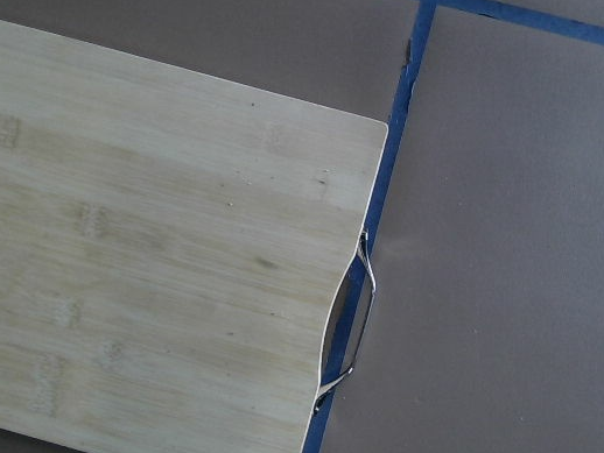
Prompt: The spot at (529, 374) is how far from the camera?
a) 16 cm
b) 8 cm
c) 33 cm
Response: c) 33 cm

Prompt: What is the depth value of the spot at (56, 376)?
a) 34 cm
b) 18 cm
Response: a) 34 cm

Prompt: Say how far the spot at (178, 418) is from the spot at (529, 374).
a) 22 cm
b) 89 cm
c) 44 cm
d) 179 cm
Response: a) 22 cm

Prompt: depth of the spot at (234, 153)
a) 33 cm
b) 22 cm
c) 48 cm
Response: a) 33 cm

Prompt: I need the actual distance from the spot at (234, 153) to the spot at (32, 206), not the on-screen one.
a) 6 cm
b) 13 cm
Response: b) 13 cm

Prompt: What's the z-distance of the spot at (178, 418) from the camera?
a) 11 cm
b) 58 cm
c) 34 cm
d) 19 cm
Response: c) 34 cm

Prompt: Quick one: depth of the spot at (248, 323)?
a) 19 cm
b) 33 cm
Response: b) 33 cm

Prompt: Report the point-to-point distance between the spot at (56, 376) and the spot at (358, 316).
a) 19 cm
b) 14 cm
Response: a) 19 cm

